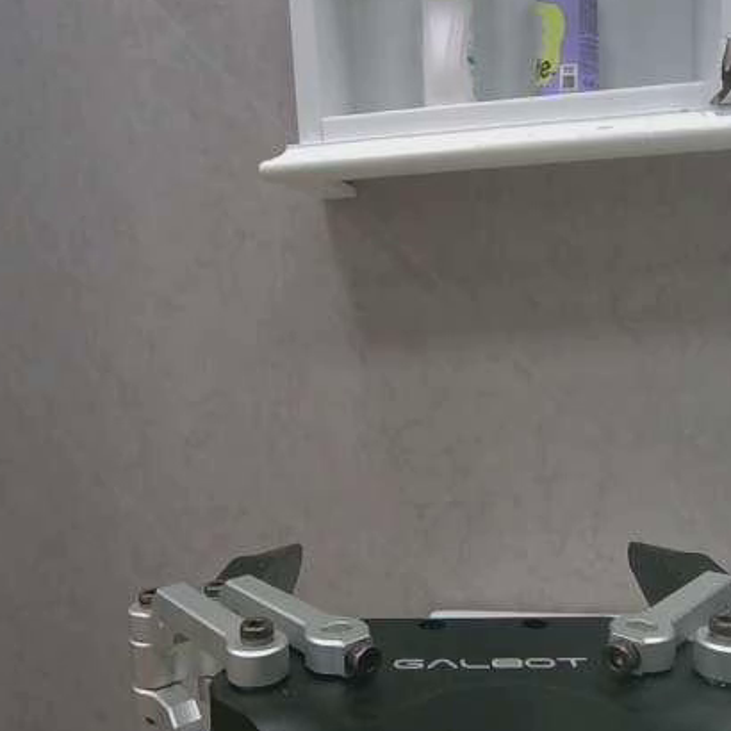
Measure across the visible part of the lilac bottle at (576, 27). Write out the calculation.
True size ≈ 3.9 cm
Edges: (541, 27), (596, 27)
Size in pixels = 596 − 541 = 55 px
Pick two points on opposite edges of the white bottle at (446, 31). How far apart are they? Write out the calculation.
True size ≈ 3.3 cm
Edges: (423, 32), (472, 31)
Size in pixels = √((472 − 423)² + (32 − 31)²) = 49 px
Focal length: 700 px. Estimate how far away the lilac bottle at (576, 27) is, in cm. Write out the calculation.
Depth = focal length × true size / size in pixels = 700 × 3.9 / 55 = 49.6 cm
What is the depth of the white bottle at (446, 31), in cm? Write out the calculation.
Depth = focal length × true size / size in pixels = 700 × 3.3 / 49 = 47.1 cm
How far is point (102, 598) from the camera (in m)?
0.68
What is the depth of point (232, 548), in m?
0.65
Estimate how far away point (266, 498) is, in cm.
63.3
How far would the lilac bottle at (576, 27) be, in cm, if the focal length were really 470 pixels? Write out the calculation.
Depth = focal length × true size / size in pixels = 470 × 3.9 / 55 = 33.3 cm
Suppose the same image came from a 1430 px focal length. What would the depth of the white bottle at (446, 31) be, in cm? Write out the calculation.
Depth = focal length × true size / size in pixels = 1430 × 3.3 / 49 = 96.3 cm
